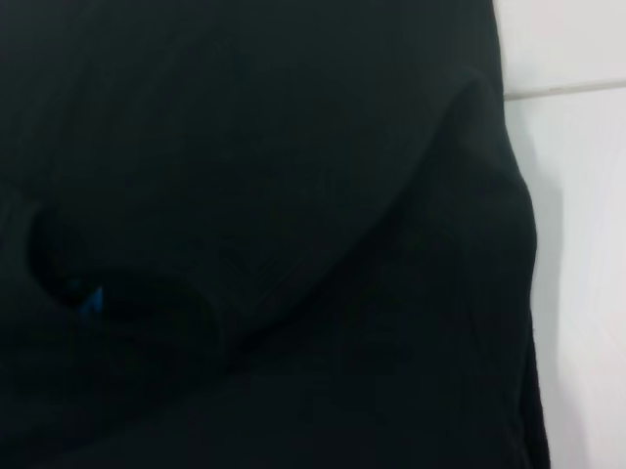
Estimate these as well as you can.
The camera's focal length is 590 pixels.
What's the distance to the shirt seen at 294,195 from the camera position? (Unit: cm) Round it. approx. 29 cm
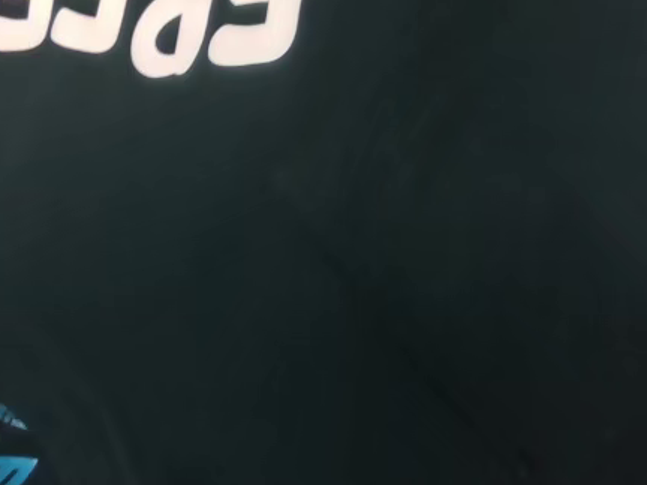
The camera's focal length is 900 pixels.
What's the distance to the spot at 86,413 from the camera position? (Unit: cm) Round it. approx. 28 cm
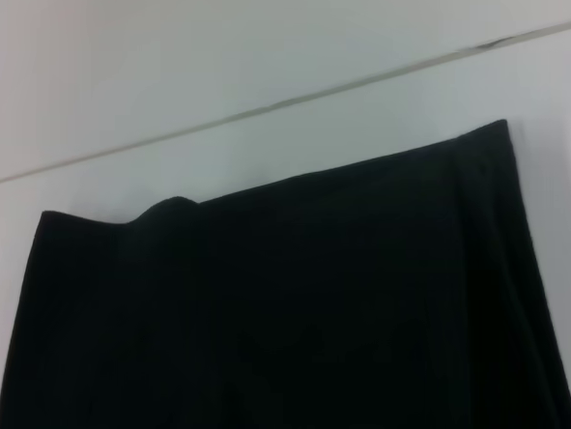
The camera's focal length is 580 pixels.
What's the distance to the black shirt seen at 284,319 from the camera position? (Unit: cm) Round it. approx. 27 cm
